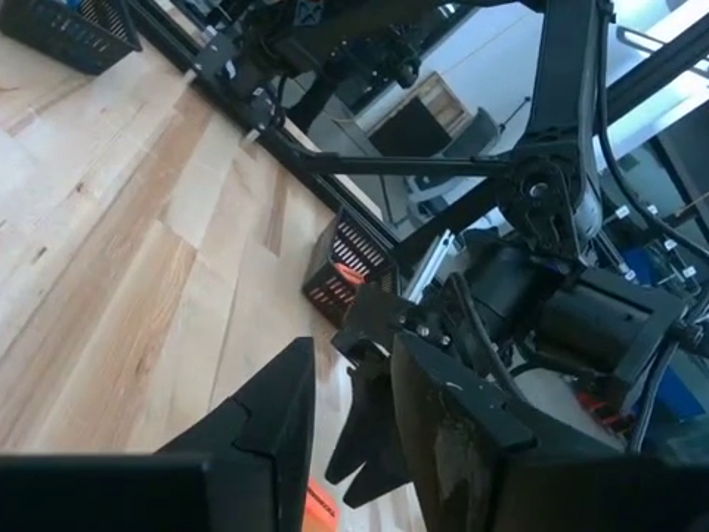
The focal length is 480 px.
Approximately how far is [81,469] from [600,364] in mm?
315

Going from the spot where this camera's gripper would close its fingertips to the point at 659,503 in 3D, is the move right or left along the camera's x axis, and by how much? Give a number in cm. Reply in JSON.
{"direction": "right", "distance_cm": 2.2}

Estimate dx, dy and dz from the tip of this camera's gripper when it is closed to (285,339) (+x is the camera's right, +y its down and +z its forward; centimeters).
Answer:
(-6.4, 4.7, 32.4)

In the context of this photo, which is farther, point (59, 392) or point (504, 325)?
point (504, 325)

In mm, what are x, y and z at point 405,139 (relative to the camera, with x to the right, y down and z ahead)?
(379, -956, 3678)

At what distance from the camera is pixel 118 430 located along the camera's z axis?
252 mm

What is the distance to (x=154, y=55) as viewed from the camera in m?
0.56

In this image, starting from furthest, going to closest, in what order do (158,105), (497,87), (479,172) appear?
(497,87) > (479,172) > (158,105)

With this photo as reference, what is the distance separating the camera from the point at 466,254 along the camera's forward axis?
370 millimetres

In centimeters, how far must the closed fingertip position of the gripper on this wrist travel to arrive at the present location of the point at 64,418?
20.1

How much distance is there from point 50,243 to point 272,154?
1.366 ft

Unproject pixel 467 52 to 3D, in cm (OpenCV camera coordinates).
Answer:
(90.3, -172.0, 394.1)

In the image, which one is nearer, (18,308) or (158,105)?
(18,308)

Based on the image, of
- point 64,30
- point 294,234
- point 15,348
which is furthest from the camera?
point 294,234

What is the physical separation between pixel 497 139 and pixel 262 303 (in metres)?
2.90

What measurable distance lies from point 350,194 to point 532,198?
447mm

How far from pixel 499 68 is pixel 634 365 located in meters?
4.08

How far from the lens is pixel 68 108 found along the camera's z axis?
0.38 metres

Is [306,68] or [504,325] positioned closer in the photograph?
[504,325]

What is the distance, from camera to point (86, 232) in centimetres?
31.5

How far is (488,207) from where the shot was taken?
2.406 ft

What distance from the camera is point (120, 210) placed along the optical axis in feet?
1.17

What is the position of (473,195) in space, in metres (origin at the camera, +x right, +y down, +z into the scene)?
(0.176, -0.105, 0.734)

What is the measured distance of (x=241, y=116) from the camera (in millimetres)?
621

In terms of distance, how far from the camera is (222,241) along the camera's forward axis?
1.460ft

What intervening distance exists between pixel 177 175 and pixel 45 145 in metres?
0.13

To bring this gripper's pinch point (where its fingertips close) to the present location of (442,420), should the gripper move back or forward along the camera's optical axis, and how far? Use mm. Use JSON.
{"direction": "back", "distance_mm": 33}
